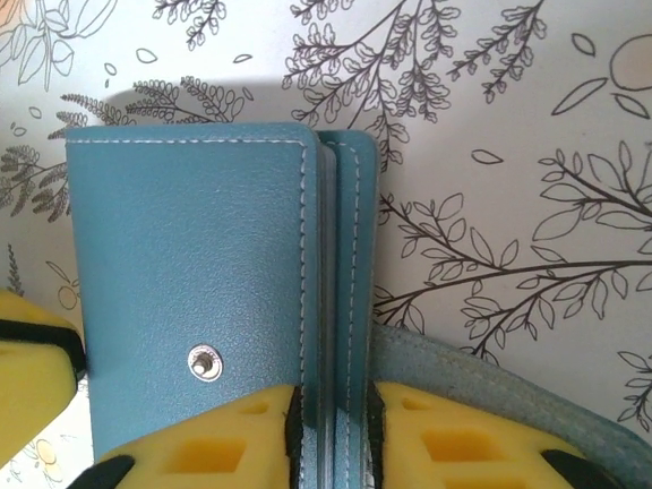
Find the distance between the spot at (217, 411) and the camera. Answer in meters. Maybe 0.077 m.
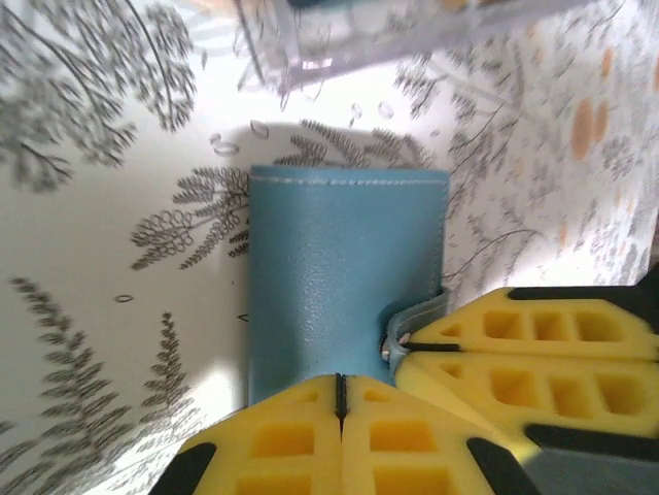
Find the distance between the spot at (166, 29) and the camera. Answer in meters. Maybe 0.079 m.
